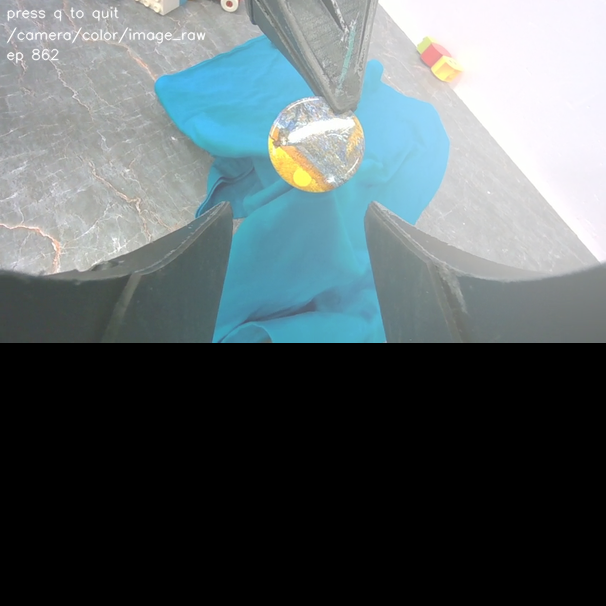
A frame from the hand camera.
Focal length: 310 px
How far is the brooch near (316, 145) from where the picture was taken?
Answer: 13.4cm
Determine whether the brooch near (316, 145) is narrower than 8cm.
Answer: yes
